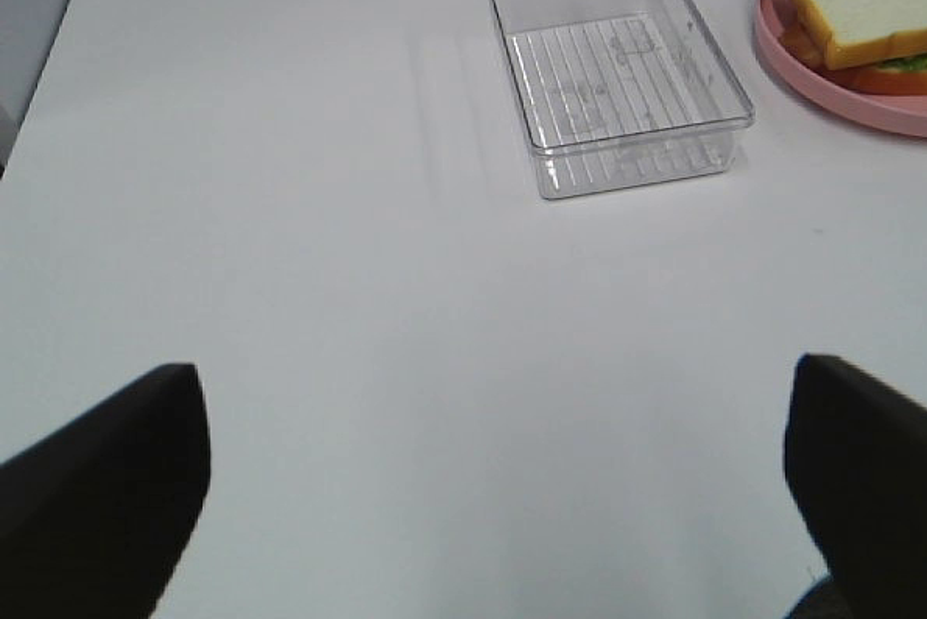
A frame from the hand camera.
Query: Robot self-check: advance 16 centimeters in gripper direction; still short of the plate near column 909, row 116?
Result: yes
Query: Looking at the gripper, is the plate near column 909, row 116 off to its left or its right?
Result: right
